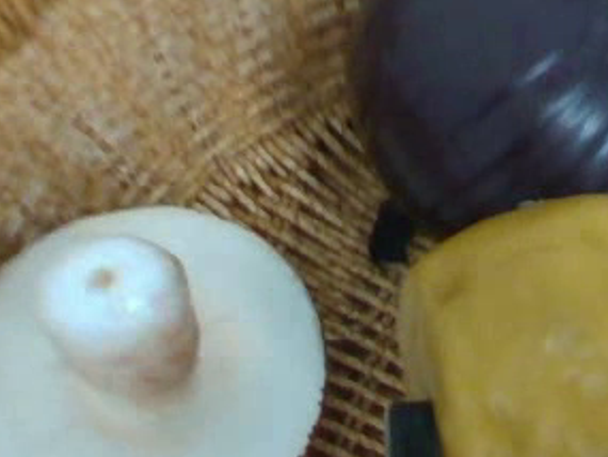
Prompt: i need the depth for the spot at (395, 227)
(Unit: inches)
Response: 12.1

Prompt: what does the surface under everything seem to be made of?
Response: it looks like a coarse woven natural fiber, something like burlap or straw.

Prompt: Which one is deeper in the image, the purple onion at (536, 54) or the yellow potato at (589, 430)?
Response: purple onion

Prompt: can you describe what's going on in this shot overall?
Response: it's a close view of three rounded items on a brown woven surface: a pale one with a stubby stem at the lower left, a shiny dark purple one at the upper right and a yellow one at the lower right. small black bits that may be gripper tips show near the yellow one, and the picture is a little blurry.

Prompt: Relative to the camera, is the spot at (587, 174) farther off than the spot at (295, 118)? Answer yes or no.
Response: no

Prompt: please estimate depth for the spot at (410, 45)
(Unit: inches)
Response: 9.9

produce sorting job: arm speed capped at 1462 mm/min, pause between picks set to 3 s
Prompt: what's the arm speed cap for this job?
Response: 1462 mm/min

